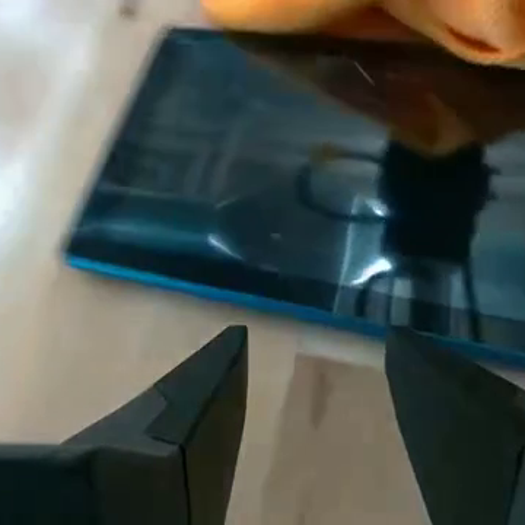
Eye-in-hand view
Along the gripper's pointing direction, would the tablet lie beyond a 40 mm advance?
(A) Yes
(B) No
(A) Yes
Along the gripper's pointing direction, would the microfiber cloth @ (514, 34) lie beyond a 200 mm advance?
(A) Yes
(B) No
(B) No
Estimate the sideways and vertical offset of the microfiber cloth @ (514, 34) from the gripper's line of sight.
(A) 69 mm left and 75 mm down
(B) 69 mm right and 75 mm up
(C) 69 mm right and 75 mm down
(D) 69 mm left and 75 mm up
(B) 69 mm right and 75 mm up
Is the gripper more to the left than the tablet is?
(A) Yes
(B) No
(A) Yes
